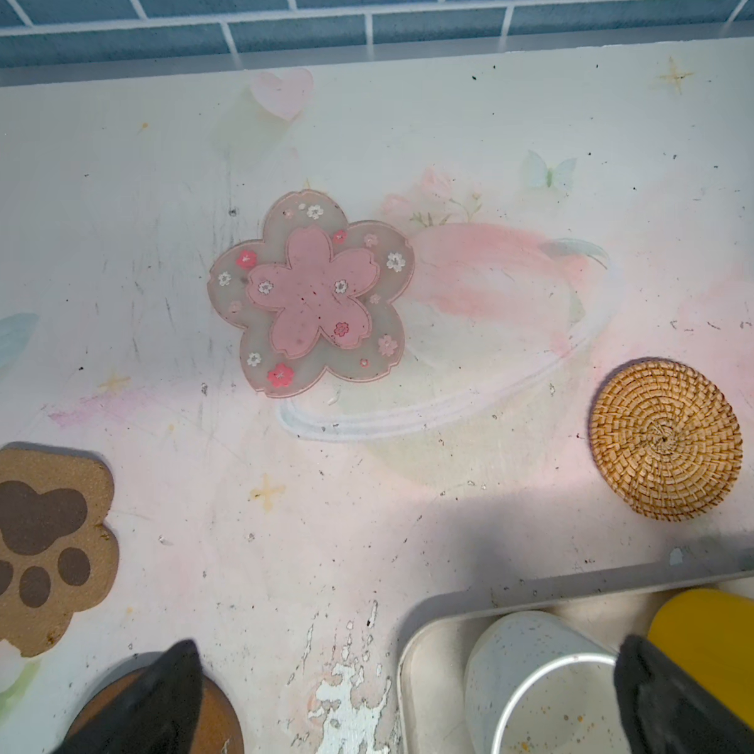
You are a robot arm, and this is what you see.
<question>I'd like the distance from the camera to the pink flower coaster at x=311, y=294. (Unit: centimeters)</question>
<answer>31.8 centimeters</answer>
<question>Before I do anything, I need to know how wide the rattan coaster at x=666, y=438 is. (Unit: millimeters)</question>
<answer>109 millimeters</answer>
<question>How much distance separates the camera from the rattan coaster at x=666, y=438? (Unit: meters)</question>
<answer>0.303 meters</answer>
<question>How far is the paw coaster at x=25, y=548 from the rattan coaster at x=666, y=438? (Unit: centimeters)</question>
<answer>44.5 centimeters</answer>
